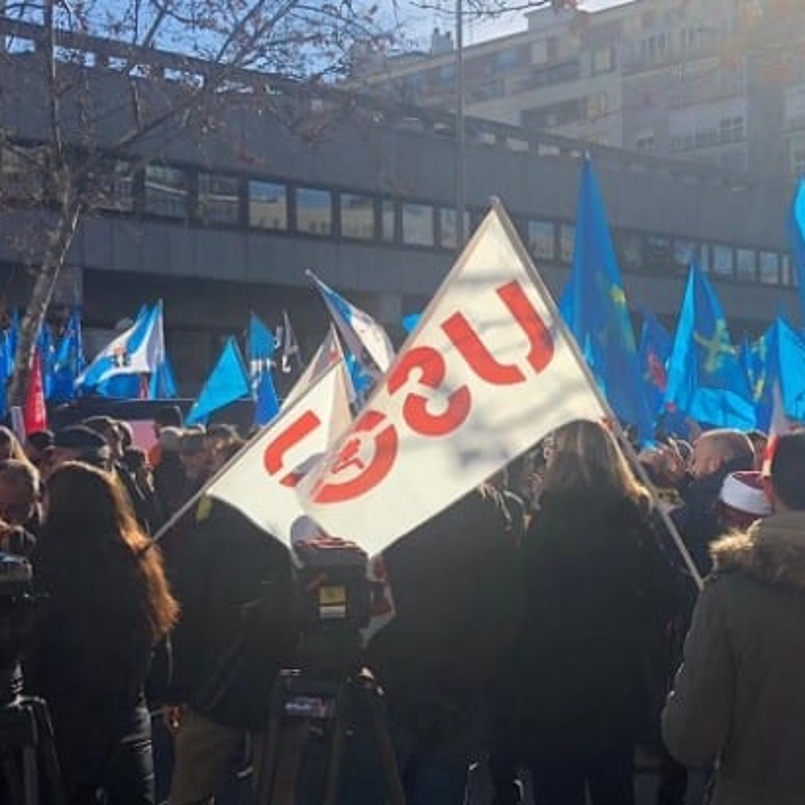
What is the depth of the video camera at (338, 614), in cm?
403.5
